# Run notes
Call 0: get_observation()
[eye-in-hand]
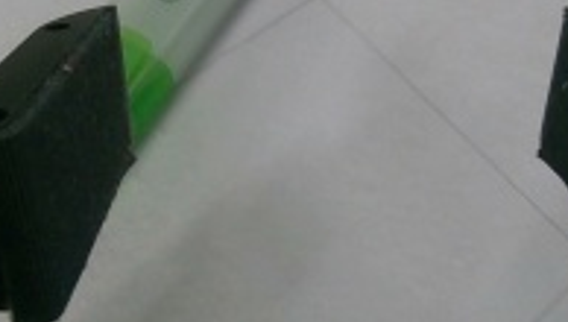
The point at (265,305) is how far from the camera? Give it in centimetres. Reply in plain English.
The camera is 13.4 centimetres from the point at (265,305).
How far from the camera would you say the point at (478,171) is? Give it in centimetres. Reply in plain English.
I'd estimate 14.7 centimetres.
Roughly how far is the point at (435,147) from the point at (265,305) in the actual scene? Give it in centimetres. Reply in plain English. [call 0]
5.3 centimetres or so.
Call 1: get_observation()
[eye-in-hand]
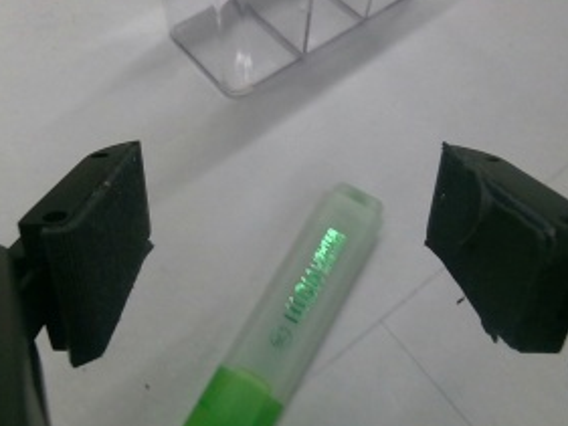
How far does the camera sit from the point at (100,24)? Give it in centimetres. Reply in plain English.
22.0 centimetres from the camera.
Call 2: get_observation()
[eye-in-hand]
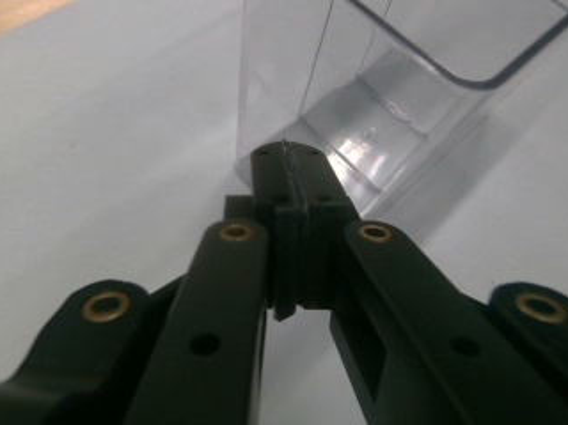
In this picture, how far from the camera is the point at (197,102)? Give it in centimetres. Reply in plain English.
18.2 centimetres from the camera.
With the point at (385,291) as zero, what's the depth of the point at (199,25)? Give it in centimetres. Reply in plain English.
Depth difference is 13.6 centimetres.
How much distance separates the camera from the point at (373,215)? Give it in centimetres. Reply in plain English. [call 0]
Roughly 14.2 centimetres from the viewpoint.
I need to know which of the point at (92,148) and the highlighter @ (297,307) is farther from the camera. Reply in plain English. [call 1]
It would be the point at (92,148).
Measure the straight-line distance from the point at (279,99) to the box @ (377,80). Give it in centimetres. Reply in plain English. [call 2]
About 5.3 centimetres.
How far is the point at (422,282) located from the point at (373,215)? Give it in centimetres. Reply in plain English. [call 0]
Looks like 1.8 centimetres.
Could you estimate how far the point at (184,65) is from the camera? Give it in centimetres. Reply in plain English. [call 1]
Approximately 21.0 centimetres.
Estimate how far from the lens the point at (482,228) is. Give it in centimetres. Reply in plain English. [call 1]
Approximately 9.3 centimetres.
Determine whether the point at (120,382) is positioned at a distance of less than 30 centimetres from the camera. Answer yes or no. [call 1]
yes
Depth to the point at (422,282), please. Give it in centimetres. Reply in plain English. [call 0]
Somewhere near 13.7 centimetres.
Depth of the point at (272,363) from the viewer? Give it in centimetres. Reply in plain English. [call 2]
It's 13.9 centimetres away.
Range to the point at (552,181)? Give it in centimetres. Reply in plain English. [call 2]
The camera is 18.9 centimetres from the point at (552,181).
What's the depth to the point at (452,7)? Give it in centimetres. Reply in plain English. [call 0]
Around 16.4 centimetres.
